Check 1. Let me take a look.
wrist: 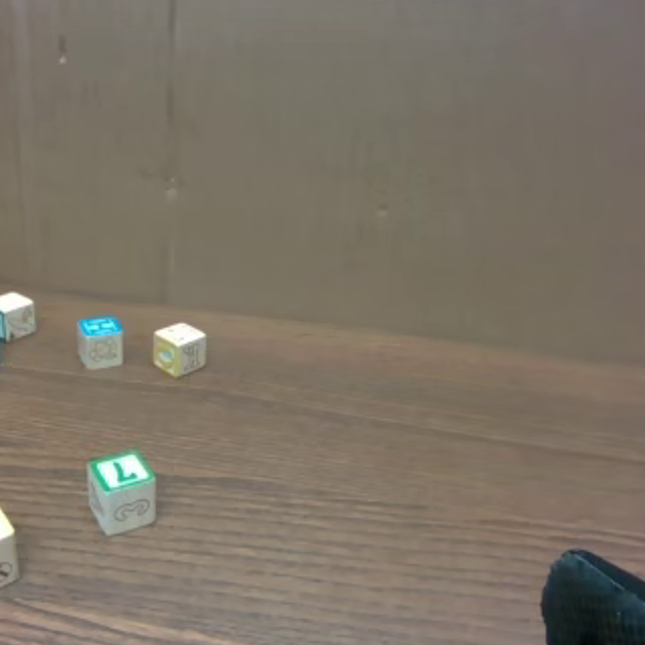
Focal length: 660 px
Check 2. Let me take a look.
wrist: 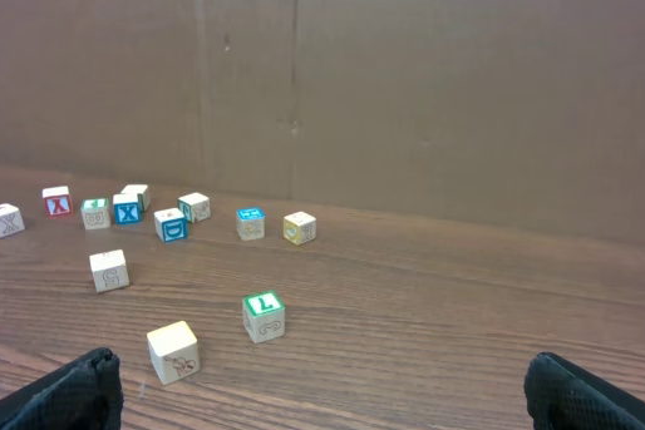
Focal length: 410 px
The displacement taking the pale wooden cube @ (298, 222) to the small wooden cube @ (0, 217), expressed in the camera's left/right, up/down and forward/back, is 35.4 cm to the left, 0.6 cm up and 2.9 cm back.
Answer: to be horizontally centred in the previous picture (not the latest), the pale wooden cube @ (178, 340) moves right.
